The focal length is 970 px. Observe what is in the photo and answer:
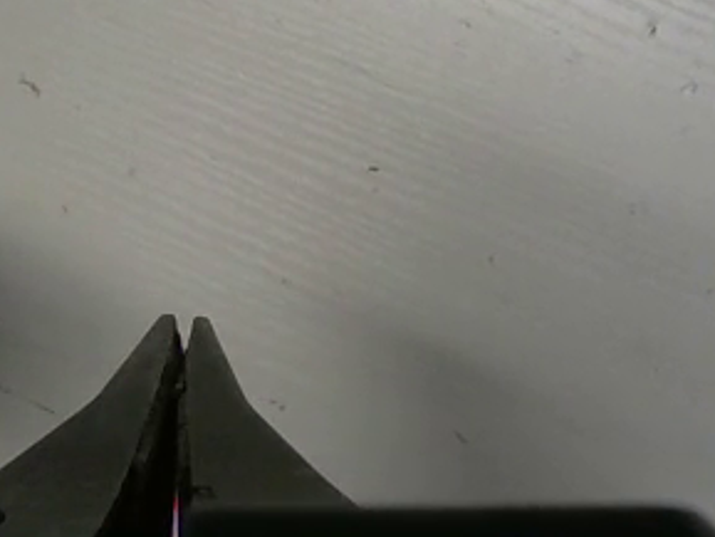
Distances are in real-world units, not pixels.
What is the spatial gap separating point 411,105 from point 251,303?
0.070 m

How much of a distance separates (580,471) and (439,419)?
0.038 meters

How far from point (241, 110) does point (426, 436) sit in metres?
0.102

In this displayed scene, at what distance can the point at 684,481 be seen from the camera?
0.261 metres

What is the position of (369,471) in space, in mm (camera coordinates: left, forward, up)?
(-3, 275, -56)

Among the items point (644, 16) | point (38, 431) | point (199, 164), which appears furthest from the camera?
point (38, 431)

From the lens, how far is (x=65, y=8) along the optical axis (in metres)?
0.259

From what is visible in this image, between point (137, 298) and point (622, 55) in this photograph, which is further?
point (137, 298)

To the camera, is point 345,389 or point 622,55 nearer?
point 622,55

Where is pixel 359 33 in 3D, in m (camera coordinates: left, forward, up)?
(0.000, 0.248, 0.060)

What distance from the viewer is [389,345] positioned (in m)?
0.266

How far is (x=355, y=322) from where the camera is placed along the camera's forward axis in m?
0.266

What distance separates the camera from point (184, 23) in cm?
25.5

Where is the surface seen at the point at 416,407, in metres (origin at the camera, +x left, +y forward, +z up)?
(-0.015, 0.269, -0.037)

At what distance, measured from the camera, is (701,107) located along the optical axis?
0.239 meters

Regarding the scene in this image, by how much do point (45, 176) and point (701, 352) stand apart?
181 millimetres

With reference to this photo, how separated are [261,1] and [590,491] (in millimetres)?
154

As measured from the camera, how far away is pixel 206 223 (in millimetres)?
267

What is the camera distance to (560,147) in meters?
0.246

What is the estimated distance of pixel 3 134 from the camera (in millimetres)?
271

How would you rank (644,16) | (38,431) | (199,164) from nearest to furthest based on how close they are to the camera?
(644,16), (199,164), (38,431)

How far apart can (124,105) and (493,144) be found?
0.100 metres
